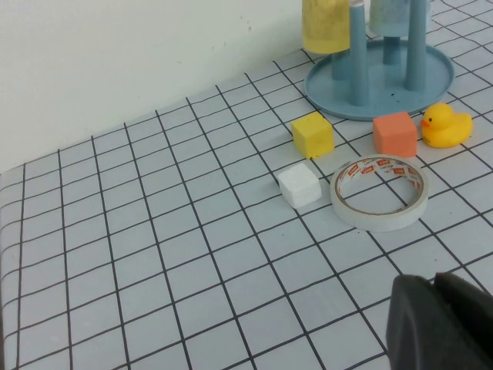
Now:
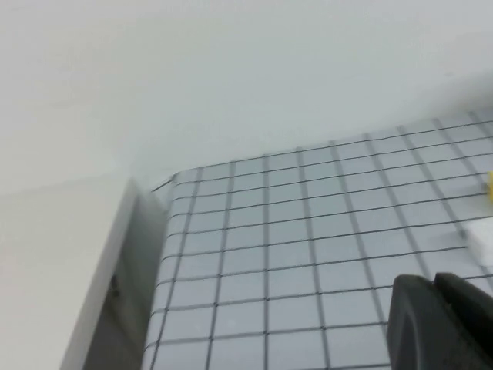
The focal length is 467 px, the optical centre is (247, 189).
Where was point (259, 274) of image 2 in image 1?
[105, 266]
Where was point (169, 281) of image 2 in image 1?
[16, 299]
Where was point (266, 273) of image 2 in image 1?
[112, 264]
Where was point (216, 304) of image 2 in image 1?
[68, 310]
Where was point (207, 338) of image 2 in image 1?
[66, 348]
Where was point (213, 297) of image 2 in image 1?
[65, 304]
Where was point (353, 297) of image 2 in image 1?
[196, 266]
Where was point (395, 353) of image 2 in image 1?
on the gripper
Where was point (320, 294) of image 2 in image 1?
[166, 271]
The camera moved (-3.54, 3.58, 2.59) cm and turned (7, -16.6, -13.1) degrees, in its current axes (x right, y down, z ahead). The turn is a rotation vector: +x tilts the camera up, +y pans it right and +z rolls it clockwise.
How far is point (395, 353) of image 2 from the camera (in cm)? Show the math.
Same point in image 1: it moves with the camera, so can't triangulate
Estimated depth ≈ 11.0 cm
